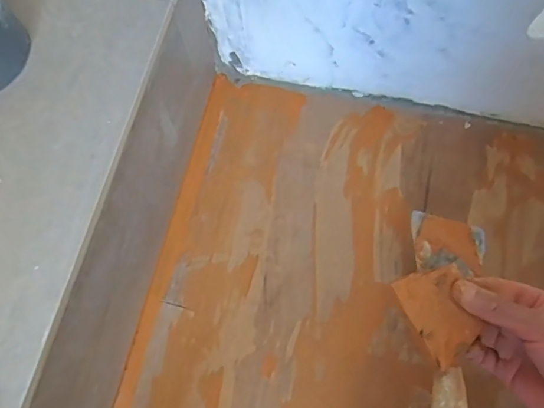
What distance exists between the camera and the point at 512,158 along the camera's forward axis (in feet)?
1.655

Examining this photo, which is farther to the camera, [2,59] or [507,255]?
[507,255]

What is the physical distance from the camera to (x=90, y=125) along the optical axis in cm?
33.1

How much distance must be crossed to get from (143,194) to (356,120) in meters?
0.260

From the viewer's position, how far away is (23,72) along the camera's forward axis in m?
0.342

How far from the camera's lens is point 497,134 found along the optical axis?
0.514 m

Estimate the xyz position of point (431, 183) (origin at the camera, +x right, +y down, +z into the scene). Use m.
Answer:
(0.176, -0.023, 0.498)

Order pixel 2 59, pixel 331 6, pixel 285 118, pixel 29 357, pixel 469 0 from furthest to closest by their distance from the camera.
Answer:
1. pixel 285 118
2. pixel 331 6
3. pixel 469 0
4. pixel 2 59
5. pixel 29 357

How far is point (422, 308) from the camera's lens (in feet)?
1.124

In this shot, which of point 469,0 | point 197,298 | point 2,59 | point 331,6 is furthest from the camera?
point 197,298

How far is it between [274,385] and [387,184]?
0.796ft

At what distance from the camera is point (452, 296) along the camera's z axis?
35.0 centimetres

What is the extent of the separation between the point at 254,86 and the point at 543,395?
0.410 m

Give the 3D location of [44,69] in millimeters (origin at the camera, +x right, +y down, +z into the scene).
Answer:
(-173, -103, 344)

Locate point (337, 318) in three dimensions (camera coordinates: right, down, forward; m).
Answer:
(0.066, 0.117, 0.461)

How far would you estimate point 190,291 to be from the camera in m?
0.473

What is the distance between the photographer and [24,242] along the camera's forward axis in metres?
0.306

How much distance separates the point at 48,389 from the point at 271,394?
8.35 inches

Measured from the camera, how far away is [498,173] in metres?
0.501

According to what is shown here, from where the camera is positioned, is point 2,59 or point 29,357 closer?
point 29,357

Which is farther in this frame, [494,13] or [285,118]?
[285,118]

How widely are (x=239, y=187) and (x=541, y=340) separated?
0.315 meters

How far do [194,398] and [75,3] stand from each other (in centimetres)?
37.0
